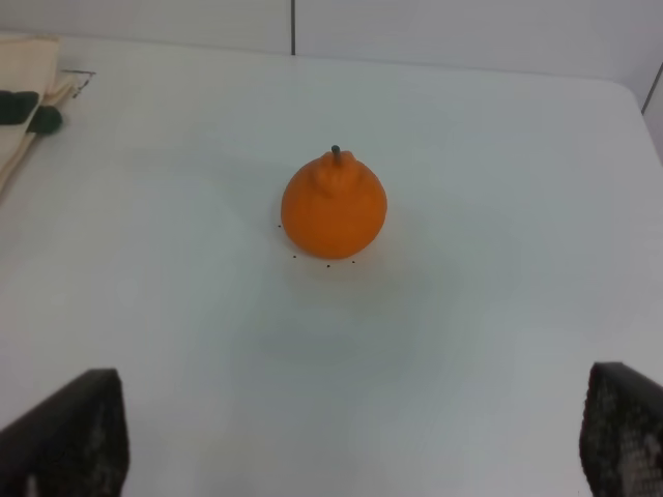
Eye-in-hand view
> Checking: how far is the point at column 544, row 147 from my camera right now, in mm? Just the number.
617
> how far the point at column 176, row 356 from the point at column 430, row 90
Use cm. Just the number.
40.4
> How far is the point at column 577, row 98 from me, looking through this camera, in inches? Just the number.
26.6
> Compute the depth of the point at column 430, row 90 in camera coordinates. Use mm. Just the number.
680
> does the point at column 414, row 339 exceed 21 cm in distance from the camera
yep
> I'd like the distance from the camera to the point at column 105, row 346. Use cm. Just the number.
44.4
